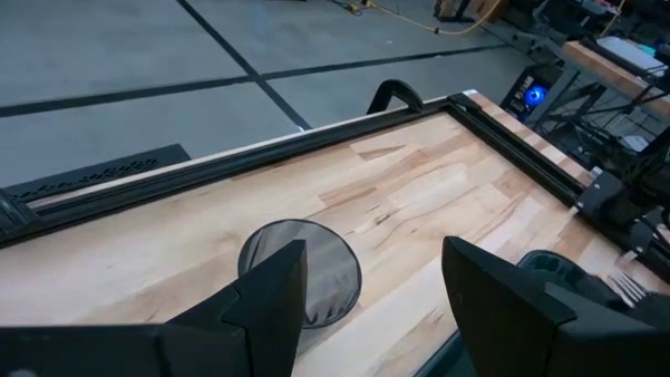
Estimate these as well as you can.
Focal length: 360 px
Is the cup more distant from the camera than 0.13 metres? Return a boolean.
true
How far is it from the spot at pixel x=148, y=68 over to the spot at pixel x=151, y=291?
About 2.10 metres.
